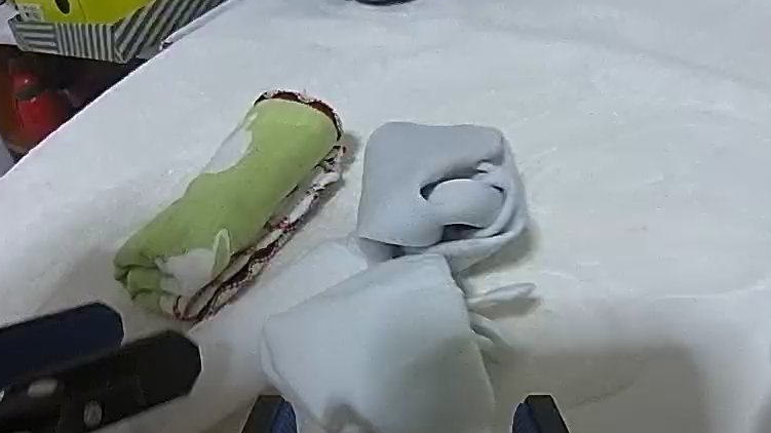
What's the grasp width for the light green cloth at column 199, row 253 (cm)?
Close to 4.4 cm.

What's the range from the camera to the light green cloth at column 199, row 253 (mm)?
Its depth is about 223 mm.

